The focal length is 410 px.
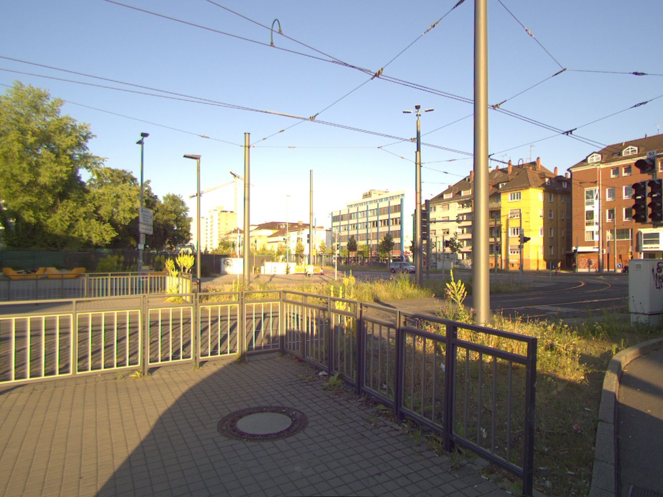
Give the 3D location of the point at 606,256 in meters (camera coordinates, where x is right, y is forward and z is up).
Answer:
(43.93, 64.68, -1.20)

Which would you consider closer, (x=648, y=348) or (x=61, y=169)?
(x=648, y=348)

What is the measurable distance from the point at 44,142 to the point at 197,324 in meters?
53.6

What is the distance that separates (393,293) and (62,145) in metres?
51.1

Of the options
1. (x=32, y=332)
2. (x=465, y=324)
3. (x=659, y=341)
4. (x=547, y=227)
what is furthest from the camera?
(x=547, y=227)

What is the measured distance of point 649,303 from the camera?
27.4 feet

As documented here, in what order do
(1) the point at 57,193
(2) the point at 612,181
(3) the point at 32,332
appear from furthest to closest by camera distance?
(2) the point at 612,181, (1) the point at 57,193, (3) the point at 32,332

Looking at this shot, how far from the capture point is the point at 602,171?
215 feet

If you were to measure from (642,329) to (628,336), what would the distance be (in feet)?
2.64

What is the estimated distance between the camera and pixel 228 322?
9.34 m

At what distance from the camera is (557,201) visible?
7924 centimetres

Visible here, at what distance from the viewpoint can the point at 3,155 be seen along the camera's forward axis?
44842 millimetres

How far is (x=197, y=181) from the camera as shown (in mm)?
13458

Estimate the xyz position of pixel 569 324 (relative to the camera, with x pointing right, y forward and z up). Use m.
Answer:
(5.39, 9.15, -1.65)

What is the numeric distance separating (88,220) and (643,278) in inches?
2767

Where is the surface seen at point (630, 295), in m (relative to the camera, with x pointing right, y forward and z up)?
(6.26, 8.46, -0.94)

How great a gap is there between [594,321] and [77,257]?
46.3 metres

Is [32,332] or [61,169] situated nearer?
[32,332]

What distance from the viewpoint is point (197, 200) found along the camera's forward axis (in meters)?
13.3

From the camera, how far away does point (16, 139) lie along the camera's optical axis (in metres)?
43.1

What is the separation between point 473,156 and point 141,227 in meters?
23.1

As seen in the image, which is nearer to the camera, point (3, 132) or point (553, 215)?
point (3, 132)

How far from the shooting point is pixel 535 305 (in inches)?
506
